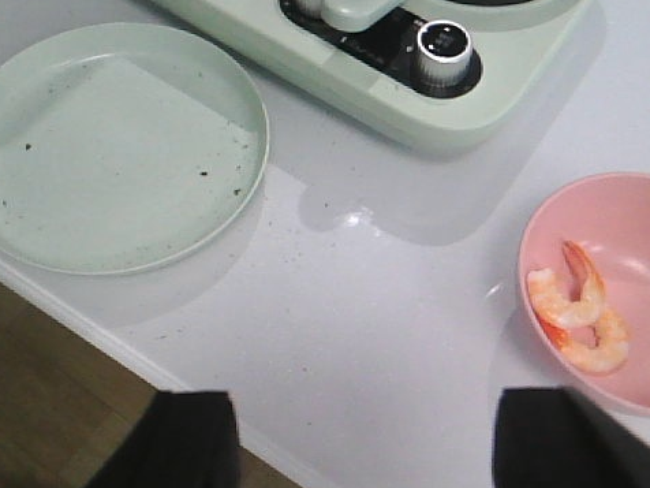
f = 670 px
Measured from the camera, the spot at pixel 118,332 is 379 millimeters away.
The scene depth at the spot at pixel 383,187 is 427 millimeters.
From the viewpoint of this photo, the spot at pixel 40,252 is 394 millimeters away.
The straight-line distance between the spot at pixel 112,271 and the spot at pixel 217,368 is 81 millimeters.
From the lens, the spot at pixel 112,271 is about 384 millimeters away.
The depth of the spot at pixel 266,137 is 414 millimeters.
The spot at pixel 118,332 lies at a distance from the spot at pixel 40,252 of about 67 millimeters.
Seen from the camera, the spot at pixel 258,207 lies at a depth of 417 millimeters.
